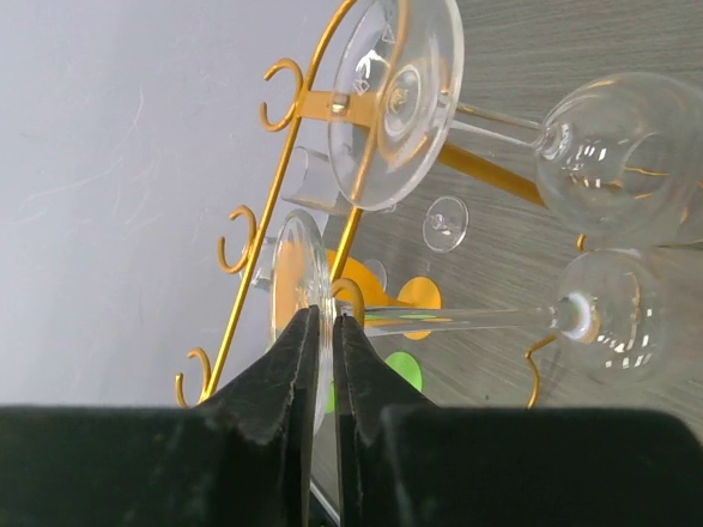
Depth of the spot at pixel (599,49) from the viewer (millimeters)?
496 mm
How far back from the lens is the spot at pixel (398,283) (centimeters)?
65.9 cm
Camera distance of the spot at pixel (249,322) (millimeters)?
864 mm
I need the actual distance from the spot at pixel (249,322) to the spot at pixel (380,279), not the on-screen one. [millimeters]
284 mm
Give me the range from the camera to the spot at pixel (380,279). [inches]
27.0 in
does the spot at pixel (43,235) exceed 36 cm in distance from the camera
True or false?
true
